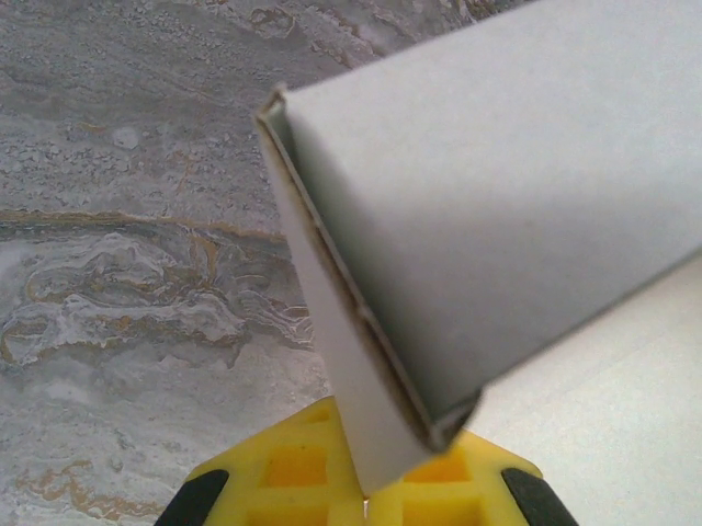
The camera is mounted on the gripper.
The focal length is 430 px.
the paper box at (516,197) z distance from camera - 6 cm
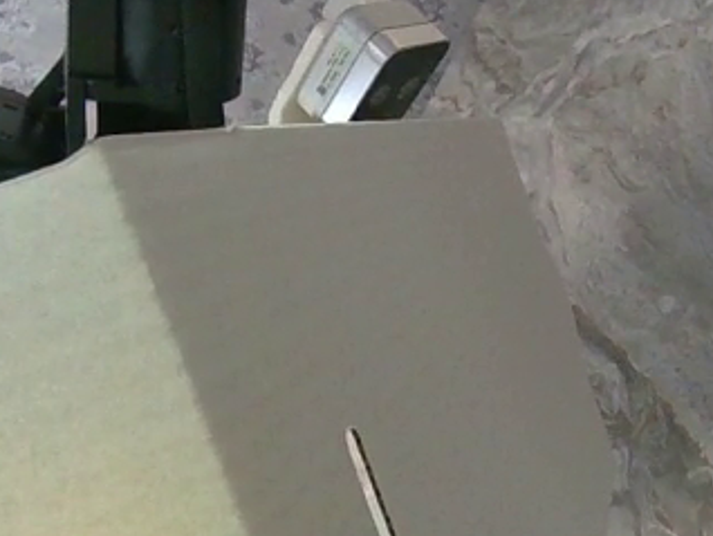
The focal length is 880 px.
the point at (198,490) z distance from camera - 9 cm
